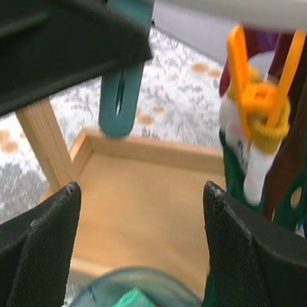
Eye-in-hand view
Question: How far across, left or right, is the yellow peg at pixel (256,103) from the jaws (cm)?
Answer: That's 5.1 cm right.

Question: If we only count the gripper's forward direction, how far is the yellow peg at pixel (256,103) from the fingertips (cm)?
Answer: About 3.1 cm.

